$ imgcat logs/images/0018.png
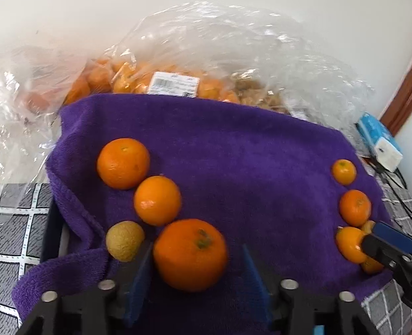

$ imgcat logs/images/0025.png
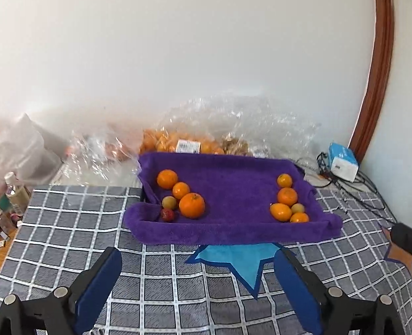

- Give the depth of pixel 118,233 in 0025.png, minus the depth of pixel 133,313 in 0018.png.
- 22 cm
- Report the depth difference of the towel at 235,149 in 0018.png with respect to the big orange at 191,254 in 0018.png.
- 12 cm
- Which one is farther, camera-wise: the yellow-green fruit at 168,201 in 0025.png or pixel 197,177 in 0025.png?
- Pixel 197,177 in 0025.png
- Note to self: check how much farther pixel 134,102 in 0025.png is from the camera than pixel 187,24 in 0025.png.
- 9 cm
